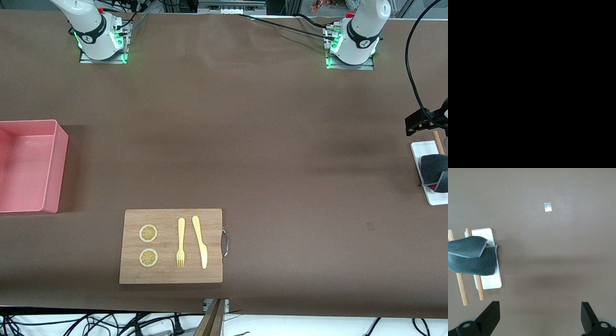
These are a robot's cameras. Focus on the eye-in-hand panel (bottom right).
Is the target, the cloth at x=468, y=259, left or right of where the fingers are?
left
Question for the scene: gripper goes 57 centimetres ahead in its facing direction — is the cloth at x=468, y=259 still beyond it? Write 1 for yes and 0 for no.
0
